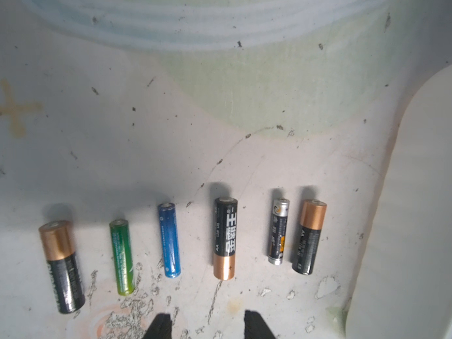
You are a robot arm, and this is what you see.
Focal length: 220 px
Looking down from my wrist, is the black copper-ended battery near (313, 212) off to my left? No
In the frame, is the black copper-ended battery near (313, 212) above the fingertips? Yes
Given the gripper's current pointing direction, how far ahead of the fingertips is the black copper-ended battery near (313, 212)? About 61 mm
